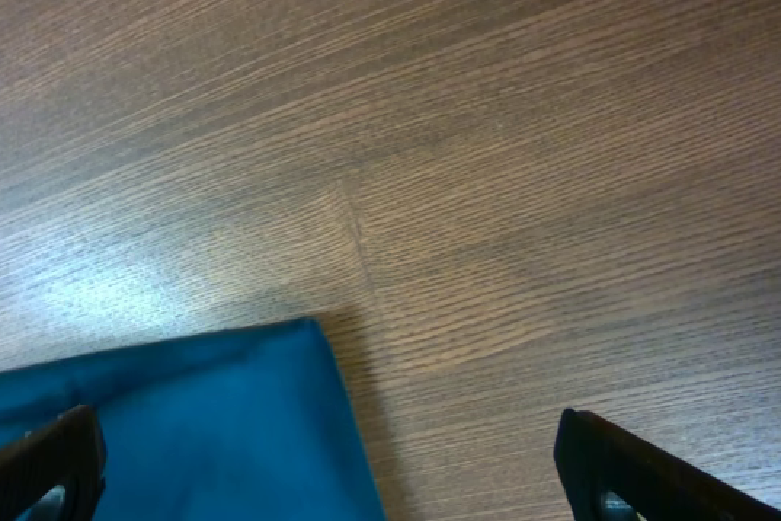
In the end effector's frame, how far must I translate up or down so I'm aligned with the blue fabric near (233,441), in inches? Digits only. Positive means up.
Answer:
-4.1
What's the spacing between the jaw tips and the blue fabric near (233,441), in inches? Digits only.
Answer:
6.0
